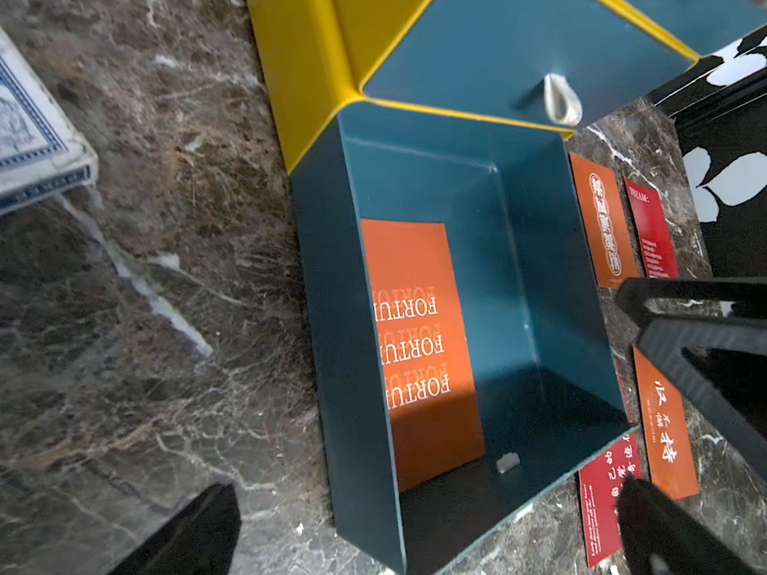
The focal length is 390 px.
In the end effector frame, the vertical misalignment between the approach axis and the drawer @ (481,177) is 1.6 cm up.
The drawer @ (481,177) is positioned to the gripper's right.
Depth-wise, along the approach, the drawer @ (481,177) lies in front of the fingers by 23.5 cm.
